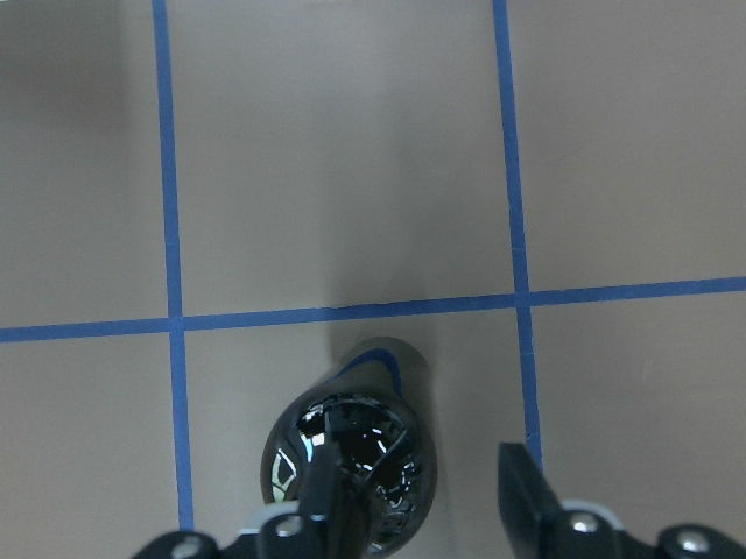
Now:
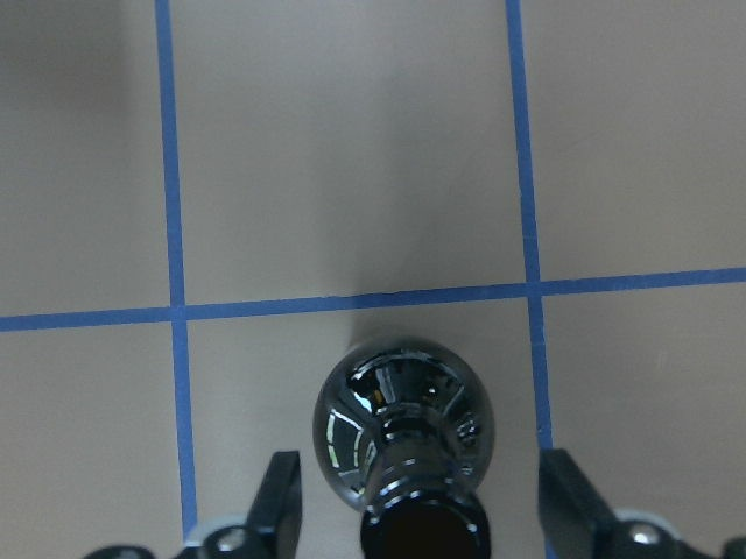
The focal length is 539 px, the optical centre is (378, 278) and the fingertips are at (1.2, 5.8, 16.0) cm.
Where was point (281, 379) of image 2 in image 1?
[277, 388]
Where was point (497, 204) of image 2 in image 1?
[486, 216]
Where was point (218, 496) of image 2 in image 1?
[214, 503]
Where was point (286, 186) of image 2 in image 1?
[283, 199]
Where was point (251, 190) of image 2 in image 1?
[248, 203]
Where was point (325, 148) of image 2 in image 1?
[322, 162]
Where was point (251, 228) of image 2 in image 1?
[248, 241]
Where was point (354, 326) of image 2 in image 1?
[348, 337]
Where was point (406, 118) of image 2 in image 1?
[398, 132]
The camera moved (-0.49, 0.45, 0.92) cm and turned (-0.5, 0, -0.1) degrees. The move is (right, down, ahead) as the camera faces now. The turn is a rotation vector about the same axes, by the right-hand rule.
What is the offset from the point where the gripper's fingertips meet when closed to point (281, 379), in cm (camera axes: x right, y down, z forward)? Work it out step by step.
Same point in image 1: (277, 388)
Lens distortion: small
With the camera's turn undone = (277, 388) rotated by (0.5, 0, 0.1) degrees = (277, 383)
Disparity in x = 277 − 281 = -4 px, too small to triangulate
Estimated depth ≈ 36.3 cm
Right of the camera = (x − centre x) × depth / focal length = (281 − 378) × 36.3 / 539 = -6.5 cm
Down from the camera = (y − centre y) × depth / focal length = (379 − 278) × 36.3 / 539 = 6.8 cm
Offset = (right, down, depth) − fingertips = (-6.5, 6.8, 36.3) − (1.2, 5.8, 16.0) = (-7.7, 1.0, 20.3) cm
Between the fingers? no
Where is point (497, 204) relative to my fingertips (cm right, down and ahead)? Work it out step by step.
Same point in image 1: (486, 216)
Lens distortion: small, but there's too little parallax to triangulate reliably
Estimated depth ≈ 36.6 cm
Right of the camera = (x − centre x) × depth / focal length = (497 − 378) × 36.6 / 539 = 8.1 cm
Down from the camera = (y − centre y) × depth / focal length = (204 − 278) × 36.6 / 539 = -5.0 cm
Offset = (right, down, depth) − fingertips = (8.1, -5.0, 36.6) − (1.2, 5.8, 16.0) = (6.9, -10.8, 20.6) cm
Between the fingers? no
